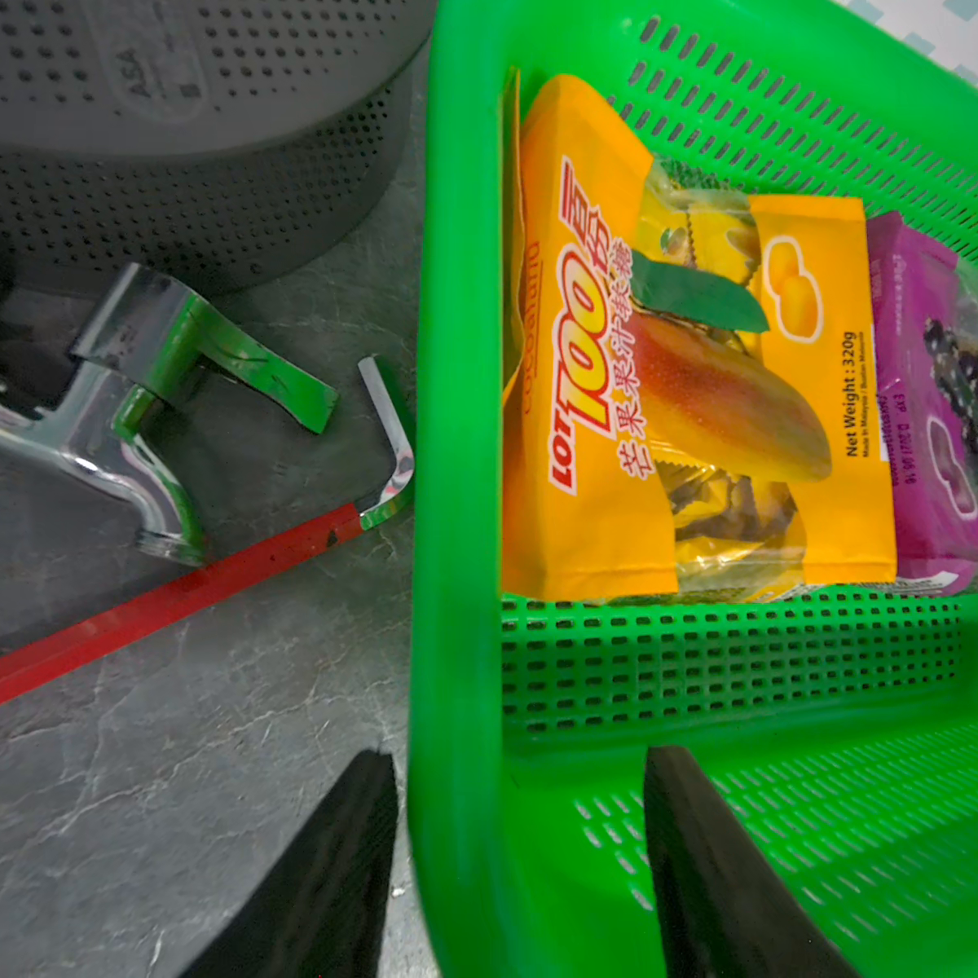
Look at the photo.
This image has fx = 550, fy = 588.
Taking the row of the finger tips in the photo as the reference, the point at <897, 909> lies below it.
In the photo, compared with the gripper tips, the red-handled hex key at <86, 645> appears higher.
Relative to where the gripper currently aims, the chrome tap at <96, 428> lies 4.3 inches left and 1.3 inches up.
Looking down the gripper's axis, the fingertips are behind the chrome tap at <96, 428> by 2.8 inches.
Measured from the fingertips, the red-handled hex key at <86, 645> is 4.8 inches away.
